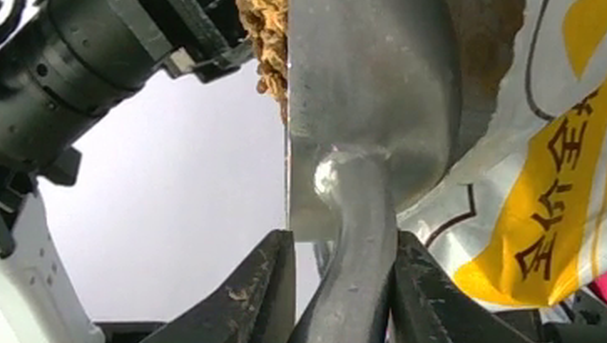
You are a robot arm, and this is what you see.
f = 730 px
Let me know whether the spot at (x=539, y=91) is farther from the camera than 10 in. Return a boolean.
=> false
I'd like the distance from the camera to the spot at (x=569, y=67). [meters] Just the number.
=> 0.16
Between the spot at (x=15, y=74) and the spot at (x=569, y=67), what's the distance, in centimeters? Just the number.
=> 26
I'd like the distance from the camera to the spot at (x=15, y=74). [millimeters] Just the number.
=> 340
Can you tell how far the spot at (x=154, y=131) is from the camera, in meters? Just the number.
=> 0.78
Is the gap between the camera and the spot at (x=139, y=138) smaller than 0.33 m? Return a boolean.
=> false
